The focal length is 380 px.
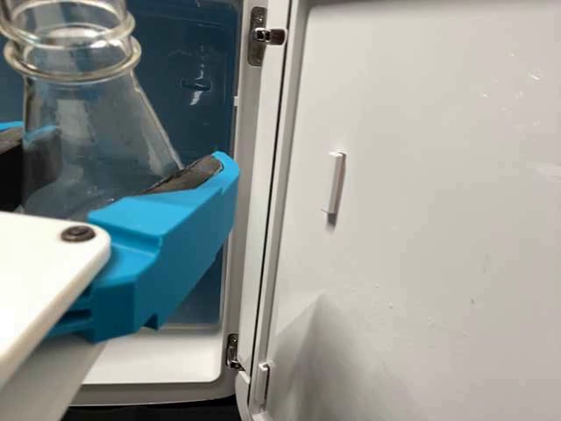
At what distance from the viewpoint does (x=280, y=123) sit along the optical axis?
0.242m

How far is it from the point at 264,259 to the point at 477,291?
15.9 centimetres

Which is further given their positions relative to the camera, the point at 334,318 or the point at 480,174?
the point at 334,318

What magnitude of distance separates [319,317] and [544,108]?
0.160 meters

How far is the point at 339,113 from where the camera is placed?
20.4 centimetres

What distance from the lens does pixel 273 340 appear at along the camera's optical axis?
286mm

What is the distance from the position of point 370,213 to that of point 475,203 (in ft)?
0.179

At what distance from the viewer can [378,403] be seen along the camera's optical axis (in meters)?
0.199

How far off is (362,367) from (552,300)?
4.21 inches

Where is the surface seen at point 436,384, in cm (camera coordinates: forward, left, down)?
(16.7, -6.9, 7.5)

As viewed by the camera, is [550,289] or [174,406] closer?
[550,289]

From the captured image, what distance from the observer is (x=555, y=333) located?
4.96 inches

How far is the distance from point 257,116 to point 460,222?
16.6 centimetres

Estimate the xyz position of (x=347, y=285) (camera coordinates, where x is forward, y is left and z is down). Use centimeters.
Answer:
(21.1, -3.9, 4.1)

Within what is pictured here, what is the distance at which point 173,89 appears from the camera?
0.459 m

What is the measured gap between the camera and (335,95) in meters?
0.206

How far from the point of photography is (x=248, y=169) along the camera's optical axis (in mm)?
287

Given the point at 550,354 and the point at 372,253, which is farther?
the point at 372,253

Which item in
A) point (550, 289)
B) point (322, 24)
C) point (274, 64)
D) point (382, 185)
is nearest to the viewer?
point (550, 289)

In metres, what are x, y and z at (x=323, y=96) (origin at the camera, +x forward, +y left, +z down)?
(0.214, -0.026, -0.064)

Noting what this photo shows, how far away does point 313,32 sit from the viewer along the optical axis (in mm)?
218

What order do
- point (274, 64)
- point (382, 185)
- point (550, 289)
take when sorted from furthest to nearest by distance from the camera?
point (274, 64), point (382, 185), point (550, 289)

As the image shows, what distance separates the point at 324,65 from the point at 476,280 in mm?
134
